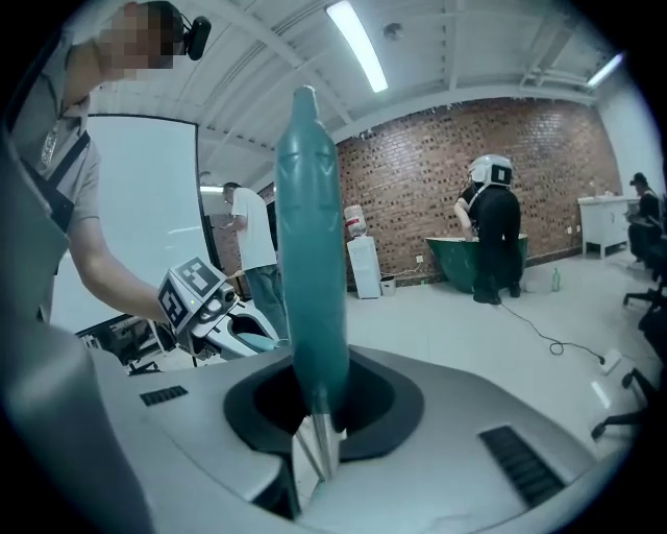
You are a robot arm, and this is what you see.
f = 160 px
Q1. Distance, the spot at pixel (438, 307) to the spot at pixel (366, 278) in meters? Number only.
A1. 0.93

Q2. Kindly provide the distance between the spot at pixel (282, 123) and the spot at pixel (449, 222). (in meters) Number only.
A2. 2.75

Q3. Range to the spot at pixel (438, 307) in meters? Number only.
A3. 1.37

